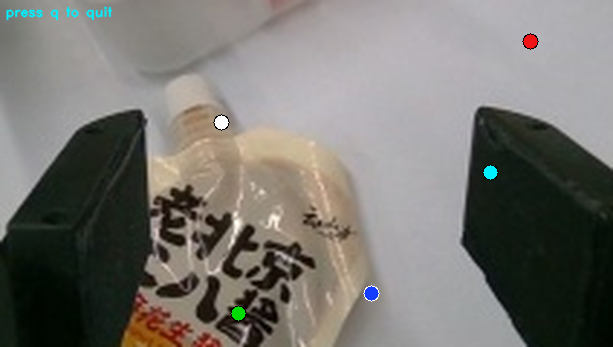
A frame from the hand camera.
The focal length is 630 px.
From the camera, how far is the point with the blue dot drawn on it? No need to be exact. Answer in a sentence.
The depth of the point with the blue dot drawn on it is 19cm.
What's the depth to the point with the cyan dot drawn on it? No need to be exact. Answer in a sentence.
Relative to the camera, the point with the cyan dot drawn on it sits at a depth of 10cm.
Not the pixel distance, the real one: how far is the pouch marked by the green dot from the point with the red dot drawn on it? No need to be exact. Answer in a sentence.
Between the pouch marked by the green dot and the point with the red dot drawn on it, the distance is 14cm.
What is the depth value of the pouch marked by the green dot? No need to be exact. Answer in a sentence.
The photo places the pouch marked by the green dot at a depth of 18cm.
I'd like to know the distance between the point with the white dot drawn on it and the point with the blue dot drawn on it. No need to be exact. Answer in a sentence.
Going straight from the point with the white dot drawn on it to the point with the blue dot drawn on it covers 8cm.
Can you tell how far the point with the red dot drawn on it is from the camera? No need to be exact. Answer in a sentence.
The point with the red dot drawn on it is at a depth of 23cm.
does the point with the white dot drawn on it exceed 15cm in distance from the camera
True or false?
True.
